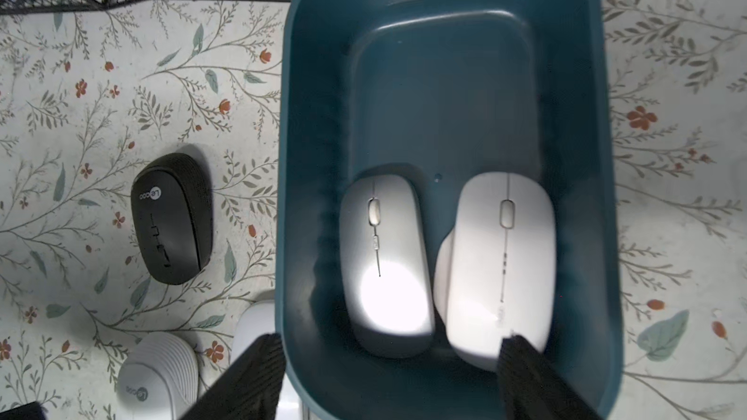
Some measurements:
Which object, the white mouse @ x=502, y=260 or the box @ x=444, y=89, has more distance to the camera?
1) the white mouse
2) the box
2
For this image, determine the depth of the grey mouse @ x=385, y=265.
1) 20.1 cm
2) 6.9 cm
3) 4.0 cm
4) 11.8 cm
1
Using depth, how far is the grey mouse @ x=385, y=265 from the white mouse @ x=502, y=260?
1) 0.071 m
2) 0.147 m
1
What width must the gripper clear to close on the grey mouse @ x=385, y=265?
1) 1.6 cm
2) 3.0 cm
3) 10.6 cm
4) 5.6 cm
4
